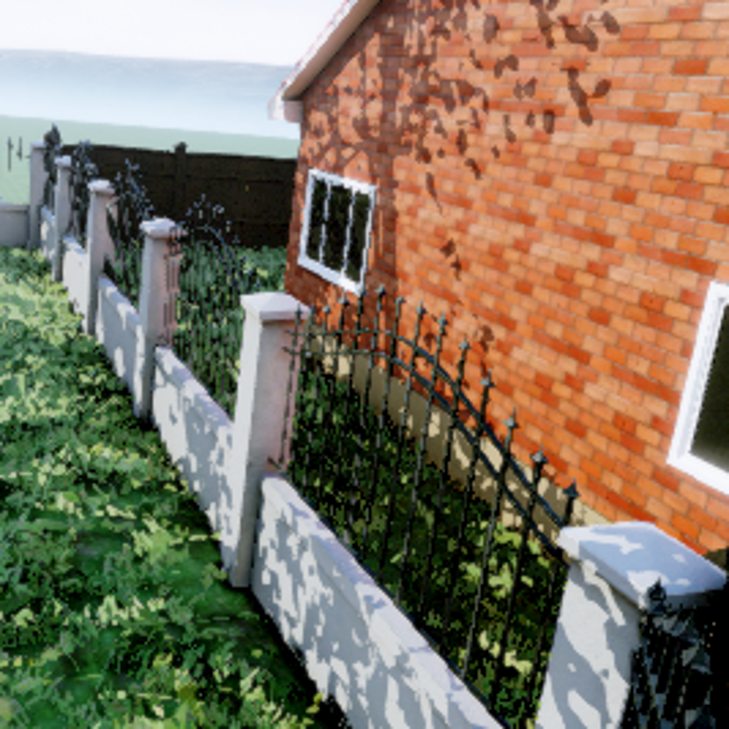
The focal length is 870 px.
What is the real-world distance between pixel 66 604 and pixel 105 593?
40 cm

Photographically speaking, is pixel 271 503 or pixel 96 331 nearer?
pixel 271 503

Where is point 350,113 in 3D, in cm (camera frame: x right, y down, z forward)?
(-23, -329, 1133)

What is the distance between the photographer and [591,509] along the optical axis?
778 cm

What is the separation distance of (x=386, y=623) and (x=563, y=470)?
11.0 feet

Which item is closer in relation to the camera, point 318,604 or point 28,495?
point 318,604

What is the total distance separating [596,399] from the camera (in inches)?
302

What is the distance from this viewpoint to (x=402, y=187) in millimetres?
10259

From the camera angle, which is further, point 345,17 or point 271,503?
point 345,17

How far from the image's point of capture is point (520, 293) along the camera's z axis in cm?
849

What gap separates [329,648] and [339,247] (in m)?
6.83

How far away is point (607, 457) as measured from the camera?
7.60 meters

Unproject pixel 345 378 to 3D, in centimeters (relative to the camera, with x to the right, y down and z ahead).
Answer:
(-32, 16, 1164)

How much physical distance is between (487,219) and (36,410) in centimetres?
540

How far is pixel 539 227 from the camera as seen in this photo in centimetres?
823

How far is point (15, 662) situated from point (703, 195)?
19.1 feet

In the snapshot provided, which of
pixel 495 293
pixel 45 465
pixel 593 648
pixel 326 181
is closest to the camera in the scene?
pixel 593 648

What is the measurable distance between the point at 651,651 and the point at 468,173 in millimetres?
6803

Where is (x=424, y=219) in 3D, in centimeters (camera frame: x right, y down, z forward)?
(61, -164, 988)

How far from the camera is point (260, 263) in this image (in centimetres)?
1893

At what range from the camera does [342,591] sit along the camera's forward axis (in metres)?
5.61

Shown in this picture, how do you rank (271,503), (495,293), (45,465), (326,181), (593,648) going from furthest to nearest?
(326,181) → (495,293) → (45,465) → (271,503) → (593,648)

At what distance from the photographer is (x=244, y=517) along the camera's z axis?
6878mm
